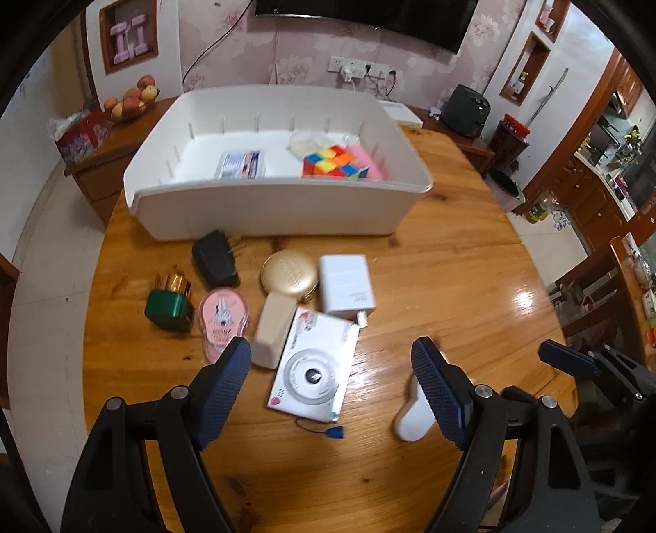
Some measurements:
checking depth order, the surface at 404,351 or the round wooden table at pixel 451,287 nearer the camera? the surface at 404,351
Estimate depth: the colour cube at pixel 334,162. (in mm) 258 millimeters
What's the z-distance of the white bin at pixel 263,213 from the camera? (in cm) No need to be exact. 22 centimeters
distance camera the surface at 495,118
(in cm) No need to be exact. 121 centimeters
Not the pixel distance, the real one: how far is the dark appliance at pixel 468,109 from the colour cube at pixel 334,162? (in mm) 1338 millimeters
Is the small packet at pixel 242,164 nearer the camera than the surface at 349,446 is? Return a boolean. false
